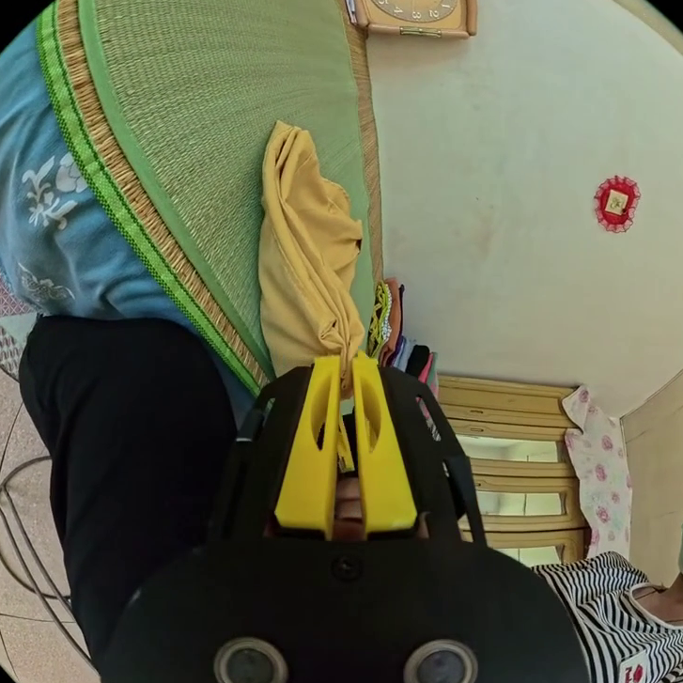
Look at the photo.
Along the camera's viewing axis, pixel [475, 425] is 178.7 cm out.
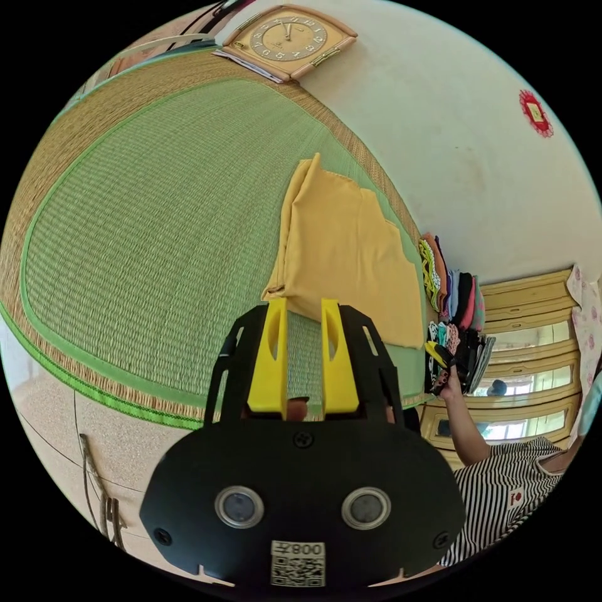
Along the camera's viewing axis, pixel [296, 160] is 32.2 cm out.
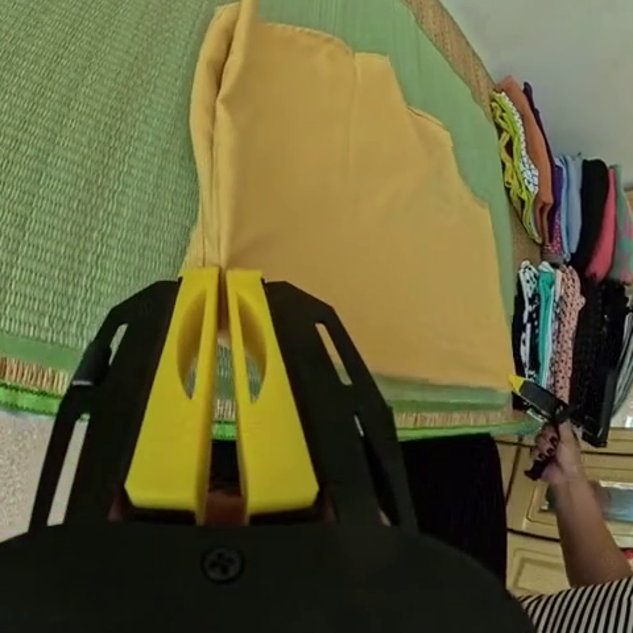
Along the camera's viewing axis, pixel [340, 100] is 39.7 cm out.
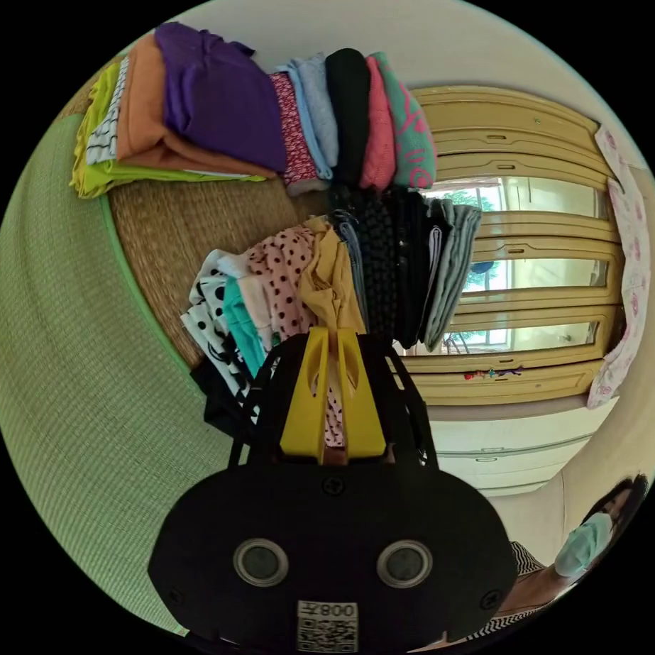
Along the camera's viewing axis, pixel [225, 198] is 24.0 cm out.
